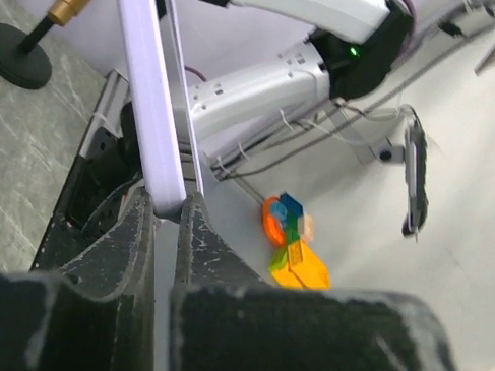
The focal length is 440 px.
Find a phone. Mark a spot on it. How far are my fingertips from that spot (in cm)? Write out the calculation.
Where the fingertips would meet: at (173, 198), depth ≈ 14.9 cm
Phone: at (152, 121), depth ≈ 13.3 cm
Ahead = object depth - fingertip depth = 13.3 - 14.9 = -1.6 cm
Right of the fingertips ≈ -0.6 cm
Down from the fingertips ≈ -2.5 cm
Straight-line distance = √(ahead² + right² + down²) = √((-1.6)² + (-0.6)² + (-2.5)²) = 3.0 cm
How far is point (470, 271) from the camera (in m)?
1.427
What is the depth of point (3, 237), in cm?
44.4
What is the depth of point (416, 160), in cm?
66.4
